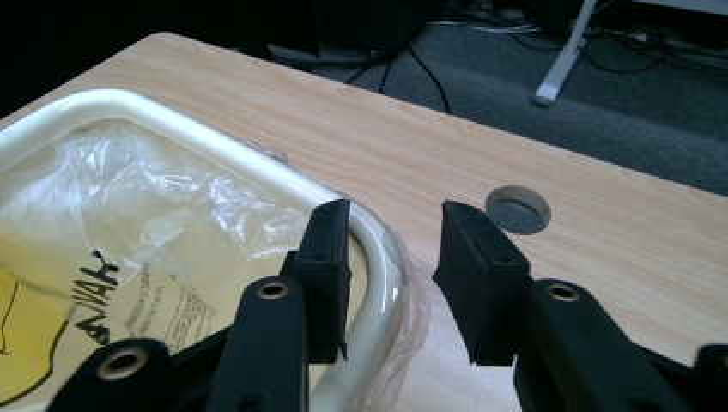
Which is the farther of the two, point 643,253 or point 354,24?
point 354,24

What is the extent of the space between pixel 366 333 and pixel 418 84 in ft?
4.916

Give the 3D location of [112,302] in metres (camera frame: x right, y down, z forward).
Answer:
(-0.097, 0.038, 0.143)

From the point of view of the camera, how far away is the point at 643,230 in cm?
27.6

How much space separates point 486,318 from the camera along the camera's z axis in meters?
0.073

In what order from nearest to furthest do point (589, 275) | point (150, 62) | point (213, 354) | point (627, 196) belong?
point (213, 354) < point (589, 275) < point (627, 196) < point (150, 62)

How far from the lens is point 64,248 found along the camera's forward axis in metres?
0.135

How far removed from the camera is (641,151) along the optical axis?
3.882ft

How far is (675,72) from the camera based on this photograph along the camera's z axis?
1.423 meters

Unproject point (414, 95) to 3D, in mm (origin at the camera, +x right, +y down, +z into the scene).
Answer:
(198, -427, 1441)

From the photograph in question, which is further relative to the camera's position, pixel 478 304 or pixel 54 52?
pixel 54 52

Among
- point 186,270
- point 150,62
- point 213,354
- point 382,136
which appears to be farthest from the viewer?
point 150,62

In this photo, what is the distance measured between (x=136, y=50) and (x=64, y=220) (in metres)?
0.474

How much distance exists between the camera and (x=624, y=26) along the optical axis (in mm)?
1617

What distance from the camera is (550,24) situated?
5.271 ft

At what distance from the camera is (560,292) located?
0.068 metres

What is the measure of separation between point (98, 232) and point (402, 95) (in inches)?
55.50

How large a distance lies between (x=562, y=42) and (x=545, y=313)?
6.212ft

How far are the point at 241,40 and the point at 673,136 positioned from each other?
5.096 ft

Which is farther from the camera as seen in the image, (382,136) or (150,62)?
(150,62)

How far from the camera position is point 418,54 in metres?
1.624

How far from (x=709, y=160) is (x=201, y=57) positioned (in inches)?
56.62

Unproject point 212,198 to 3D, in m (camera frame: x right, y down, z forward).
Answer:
(-0.052, -0.003, 0.128)
